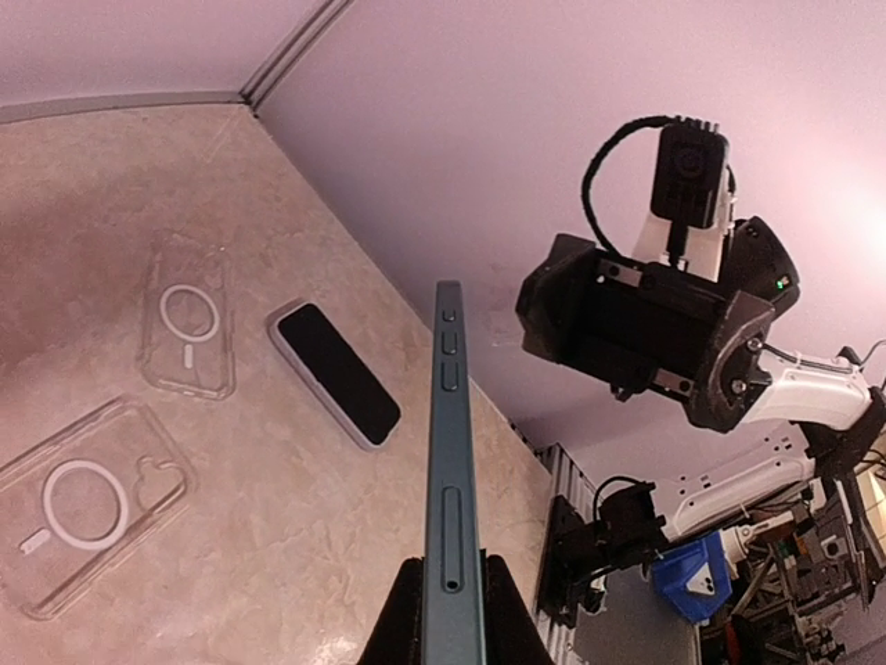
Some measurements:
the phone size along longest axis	15.7 centimeters.
